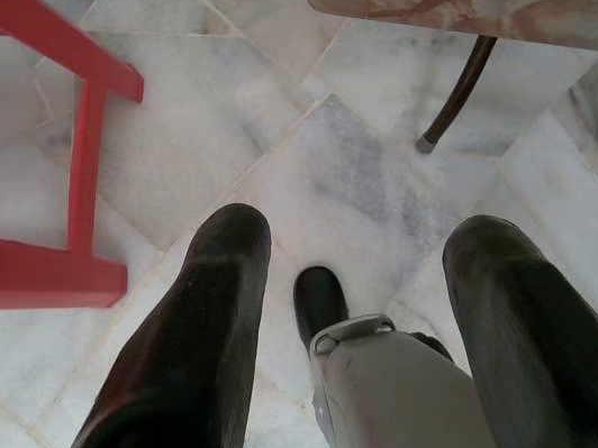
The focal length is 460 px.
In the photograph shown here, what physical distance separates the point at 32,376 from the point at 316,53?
1.987 ft

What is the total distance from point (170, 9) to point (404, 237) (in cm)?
48.1

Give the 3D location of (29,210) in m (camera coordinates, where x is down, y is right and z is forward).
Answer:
(-0.019, -0.374, 0.654)

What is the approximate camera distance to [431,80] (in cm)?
67.2

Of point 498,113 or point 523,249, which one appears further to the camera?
point 498,113

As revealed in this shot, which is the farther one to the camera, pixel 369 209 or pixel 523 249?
pixel 369 209

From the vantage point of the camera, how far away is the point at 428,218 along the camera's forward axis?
66.4 centimetres

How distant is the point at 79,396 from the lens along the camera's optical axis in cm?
64.2

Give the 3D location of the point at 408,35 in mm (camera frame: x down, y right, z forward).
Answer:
(-285, 166, 674)

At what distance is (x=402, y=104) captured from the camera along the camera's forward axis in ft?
2.20

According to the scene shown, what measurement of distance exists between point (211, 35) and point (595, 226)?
2.130 feet

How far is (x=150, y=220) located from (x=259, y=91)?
0.24 meters

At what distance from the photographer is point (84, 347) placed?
64.6 centimetres

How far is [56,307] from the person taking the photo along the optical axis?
0.53 metres

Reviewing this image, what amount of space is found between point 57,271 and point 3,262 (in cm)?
8.3

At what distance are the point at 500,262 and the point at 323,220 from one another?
58.3 cm

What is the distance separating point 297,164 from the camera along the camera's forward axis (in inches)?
26.21

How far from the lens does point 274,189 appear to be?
664 millimetres

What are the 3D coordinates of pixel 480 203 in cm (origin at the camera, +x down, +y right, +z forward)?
(-3.0, 27.3, 66.8)

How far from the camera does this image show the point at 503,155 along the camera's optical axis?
2.207 feet
